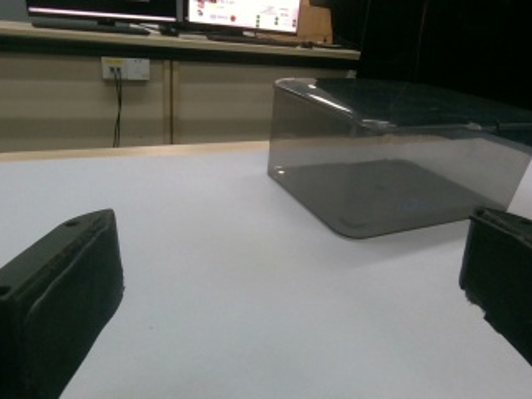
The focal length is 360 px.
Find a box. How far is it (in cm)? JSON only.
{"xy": [399, 153], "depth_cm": 27.5}
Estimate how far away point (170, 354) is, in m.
0.186
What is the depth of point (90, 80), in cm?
130.9
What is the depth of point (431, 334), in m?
0.214
